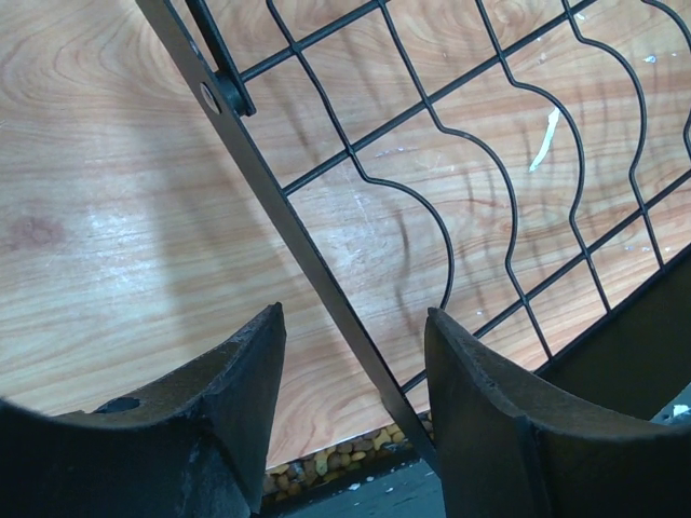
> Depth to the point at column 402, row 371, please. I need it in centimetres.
about 20.8 cm
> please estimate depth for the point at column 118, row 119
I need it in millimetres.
about 160 mm
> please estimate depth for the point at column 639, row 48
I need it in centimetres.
about 22.0 cm
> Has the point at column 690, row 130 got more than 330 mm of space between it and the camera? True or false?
false
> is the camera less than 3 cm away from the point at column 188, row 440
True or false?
false
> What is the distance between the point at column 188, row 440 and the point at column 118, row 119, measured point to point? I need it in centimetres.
about 13.6 cm
